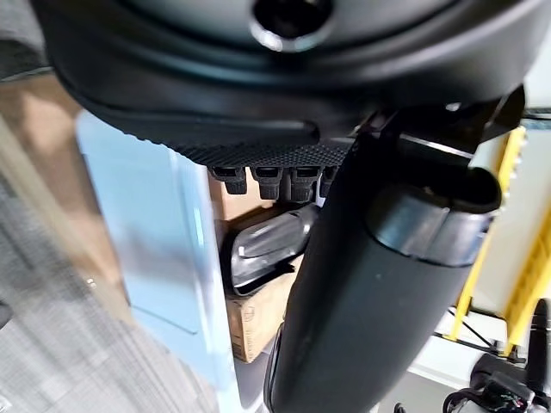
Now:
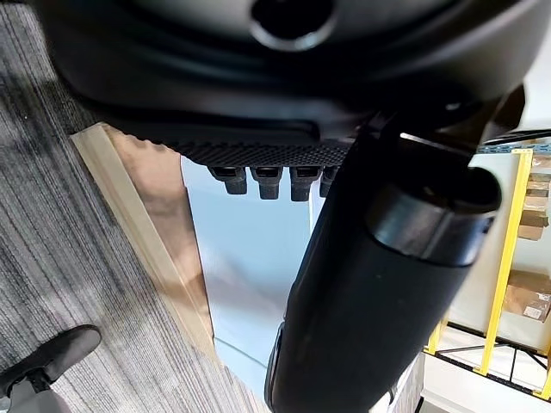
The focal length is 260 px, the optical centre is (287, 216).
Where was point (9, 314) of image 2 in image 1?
out of view
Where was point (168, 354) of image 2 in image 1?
[93, 328]
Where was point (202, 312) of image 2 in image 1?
[121, 283]
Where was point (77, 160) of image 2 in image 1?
out of view
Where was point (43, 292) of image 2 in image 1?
out of view
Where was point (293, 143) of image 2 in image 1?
on the gripper
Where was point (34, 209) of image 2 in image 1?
out of view
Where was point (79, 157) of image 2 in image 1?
out of view
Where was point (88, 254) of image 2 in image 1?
out of view
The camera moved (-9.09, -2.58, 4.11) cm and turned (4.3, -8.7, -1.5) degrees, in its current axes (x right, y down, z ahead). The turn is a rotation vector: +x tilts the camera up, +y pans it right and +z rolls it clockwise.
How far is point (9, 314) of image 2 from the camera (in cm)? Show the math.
Same point in image 1: out of view, so can't triangulate
Depth ≈ 43.4 cm
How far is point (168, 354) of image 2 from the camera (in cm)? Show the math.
Same point in image 1: (93, 328)
Lens distortion: small
With the camera's turn undone = (93, 328) rotated by (-4.3, 8.7, 1.5) degrees = (141, 336)
Parallax in x = 141 − 168 = -27 px
Pixels from centre = 141 − 287 = -146 px
Depth = (focal length × move right − pixels from centre × move ahead) / parallax = (260 × (-9.09) − (-146) × 4.11) / (-27) = (-2363.4 − (-600.06)) / (-27) = -1763.34 / (-27) = 65.3 cm
